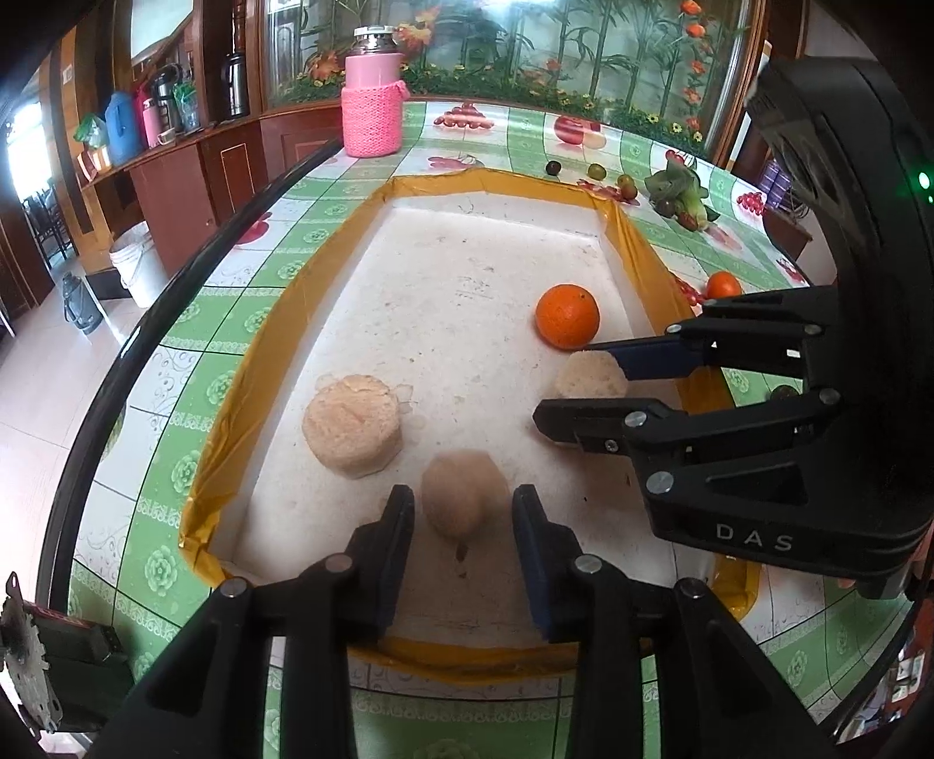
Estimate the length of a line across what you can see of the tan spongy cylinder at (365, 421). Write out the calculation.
Actual span ≈ 3.5 cm
Edges: (306, 441), (401, 410)
Span in pixels = √((401 − 306)² + (441 − 410)²) = 100 px
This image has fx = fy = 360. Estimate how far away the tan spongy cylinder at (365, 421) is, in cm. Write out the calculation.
Depth = focal length × actual span / span in pixels = 360 × 3.5 / 100 = 12.6 cm
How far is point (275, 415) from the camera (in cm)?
14.0
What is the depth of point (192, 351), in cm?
16.5
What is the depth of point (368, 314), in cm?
18.8
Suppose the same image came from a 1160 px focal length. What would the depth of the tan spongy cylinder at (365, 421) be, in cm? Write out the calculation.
Depth = focal length × actual span / span in pixels = 1160 × 3.5 / 100 = 40.6 cm
